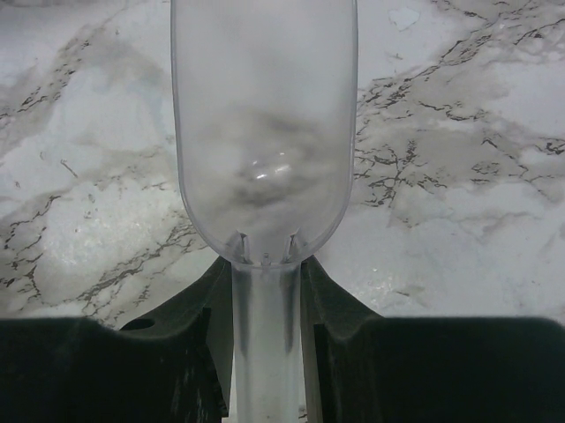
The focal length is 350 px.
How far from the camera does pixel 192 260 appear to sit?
171 millimetres

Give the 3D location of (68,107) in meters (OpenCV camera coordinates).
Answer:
(-0.105, -0.052, 0.166)

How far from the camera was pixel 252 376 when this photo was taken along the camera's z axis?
0.533ft

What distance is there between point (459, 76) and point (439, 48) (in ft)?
0.057

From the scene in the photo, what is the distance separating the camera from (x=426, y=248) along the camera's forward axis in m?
0.175

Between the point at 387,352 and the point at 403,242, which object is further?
the point at 403,242

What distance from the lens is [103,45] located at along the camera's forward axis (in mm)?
165

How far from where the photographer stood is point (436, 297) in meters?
0.176

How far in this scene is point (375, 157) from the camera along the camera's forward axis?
17.2cm

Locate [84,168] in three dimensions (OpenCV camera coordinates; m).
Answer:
(-0.098, -0.022, 0.168)

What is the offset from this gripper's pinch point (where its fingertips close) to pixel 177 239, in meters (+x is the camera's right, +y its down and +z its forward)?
(-0.047, -0.007, 0.022)

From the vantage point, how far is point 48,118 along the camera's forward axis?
0.166 metres

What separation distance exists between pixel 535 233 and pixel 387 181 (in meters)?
0.082

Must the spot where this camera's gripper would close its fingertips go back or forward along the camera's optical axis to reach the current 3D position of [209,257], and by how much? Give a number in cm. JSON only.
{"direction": "forward", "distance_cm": 2.2}

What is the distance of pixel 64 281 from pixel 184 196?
0.075 meters

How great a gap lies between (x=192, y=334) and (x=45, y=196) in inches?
5.68

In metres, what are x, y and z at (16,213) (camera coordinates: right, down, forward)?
(-0.132, 0.000, 0.168)

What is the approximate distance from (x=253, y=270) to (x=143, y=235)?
2.98 inches

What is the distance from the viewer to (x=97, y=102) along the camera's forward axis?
16.6cm

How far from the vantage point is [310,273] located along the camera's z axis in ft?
0.369

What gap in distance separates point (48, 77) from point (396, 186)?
178 mm

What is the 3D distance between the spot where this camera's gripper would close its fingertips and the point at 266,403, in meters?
0.074

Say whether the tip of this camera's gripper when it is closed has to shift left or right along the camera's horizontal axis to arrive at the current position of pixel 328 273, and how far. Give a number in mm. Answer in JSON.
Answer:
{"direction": "right", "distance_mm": 28}

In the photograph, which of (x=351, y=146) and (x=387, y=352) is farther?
(x=351, y=146)
